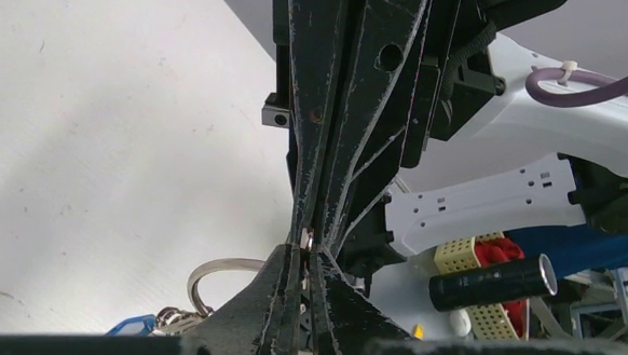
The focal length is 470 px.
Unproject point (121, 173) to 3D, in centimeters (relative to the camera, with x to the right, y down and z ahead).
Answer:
(-19.0, -0.4, 45.8)

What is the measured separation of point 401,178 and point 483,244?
9.85 inches

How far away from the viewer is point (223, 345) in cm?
7.0

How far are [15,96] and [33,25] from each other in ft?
0.263

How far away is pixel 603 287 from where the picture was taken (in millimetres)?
2644

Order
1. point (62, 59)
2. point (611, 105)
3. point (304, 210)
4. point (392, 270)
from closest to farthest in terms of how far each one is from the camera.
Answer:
point (304, 210)
point (611, 105)
point (62, 59)
point (392, 270)

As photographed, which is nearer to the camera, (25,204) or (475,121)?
(475,121)

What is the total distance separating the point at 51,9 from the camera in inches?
17.97

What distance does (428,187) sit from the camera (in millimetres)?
911

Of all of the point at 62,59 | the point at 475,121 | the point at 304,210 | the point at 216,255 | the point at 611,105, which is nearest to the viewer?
the point at 304,210

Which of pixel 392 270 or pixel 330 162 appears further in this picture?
pixel 392 270

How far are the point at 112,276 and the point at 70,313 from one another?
0.157ft

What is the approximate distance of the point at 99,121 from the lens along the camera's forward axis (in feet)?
1.505

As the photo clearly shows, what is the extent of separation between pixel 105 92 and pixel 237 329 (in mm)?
456

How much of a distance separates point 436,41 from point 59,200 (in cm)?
35.0

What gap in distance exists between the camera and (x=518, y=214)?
0.485m

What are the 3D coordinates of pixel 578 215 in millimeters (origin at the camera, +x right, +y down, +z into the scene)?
(260, 37, 458)

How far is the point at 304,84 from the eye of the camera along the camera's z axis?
16.7cm

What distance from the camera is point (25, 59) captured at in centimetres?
42.1

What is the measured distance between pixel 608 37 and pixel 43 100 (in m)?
0.704

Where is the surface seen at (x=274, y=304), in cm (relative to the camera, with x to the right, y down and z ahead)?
(-0.8, 2.5, 9.2)

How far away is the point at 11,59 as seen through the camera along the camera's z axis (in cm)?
41.1

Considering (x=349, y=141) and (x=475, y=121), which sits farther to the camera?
(x=475, y=121)
